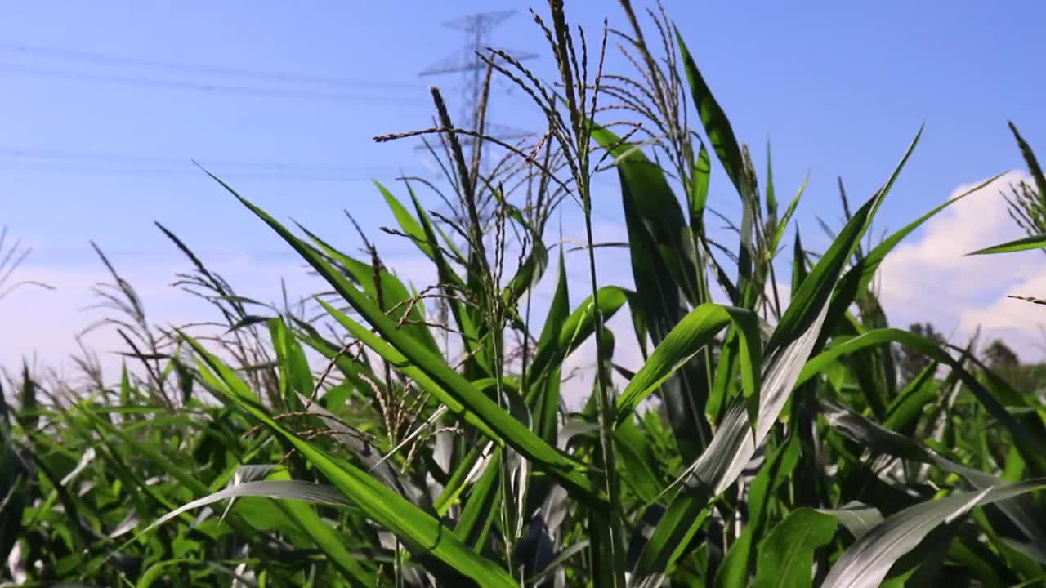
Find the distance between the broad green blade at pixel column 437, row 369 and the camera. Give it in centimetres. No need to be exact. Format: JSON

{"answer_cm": 166}

